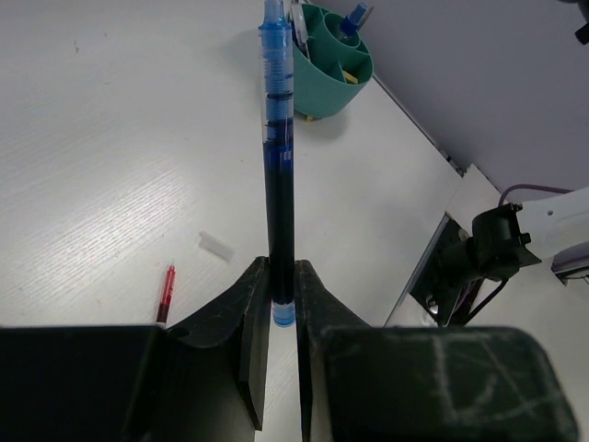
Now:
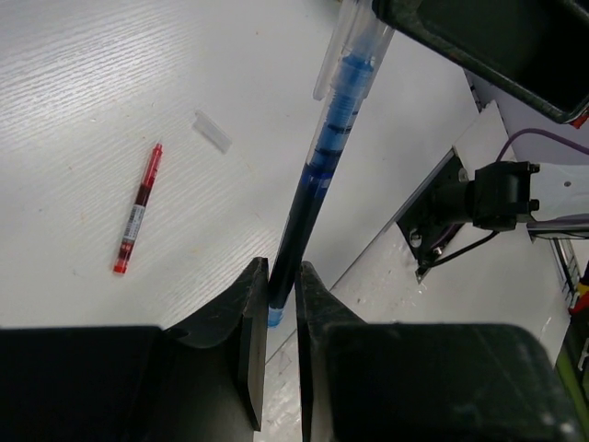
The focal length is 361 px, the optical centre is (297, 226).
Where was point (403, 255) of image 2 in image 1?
[425, 324]
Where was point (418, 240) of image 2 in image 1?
[435, 307]
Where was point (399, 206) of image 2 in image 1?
[409, 277]
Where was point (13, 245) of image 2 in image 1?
hidden
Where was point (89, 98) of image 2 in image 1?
[111, 241]
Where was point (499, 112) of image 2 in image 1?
[481, 173]
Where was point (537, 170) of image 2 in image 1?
[521, 208]
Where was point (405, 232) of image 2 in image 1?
[421, 301]
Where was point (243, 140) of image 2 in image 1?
[245, 248]
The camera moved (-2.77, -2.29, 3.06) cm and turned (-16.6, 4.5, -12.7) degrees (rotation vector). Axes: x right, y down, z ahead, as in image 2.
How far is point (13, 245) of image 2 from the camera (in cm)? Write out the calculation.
Match in image 1: hidden, so can't triangulate
Depth ≈ 25.5 cm
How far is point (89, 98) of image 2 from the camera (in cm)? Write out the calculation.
Match in image 1: (111, 241)
Lens distortion: small
Without the rotation = (111, 241) rotated by (16.6, -4.5, 12.7) degrees = (77, 84)
Shift in y = 84 − 98 = -14 px
Pixels from centre = 84 − 226 = -142 px
Depth = (focal length × move down − pixels from centre × move ahead) ÷ shift = (361 × (-2.29) − (-142) × 3.06) ÷ (-14) = (-826.69 − (-434.52)) ÷ (-14) = -392.17 ÷ (-14) = 28.0 cm
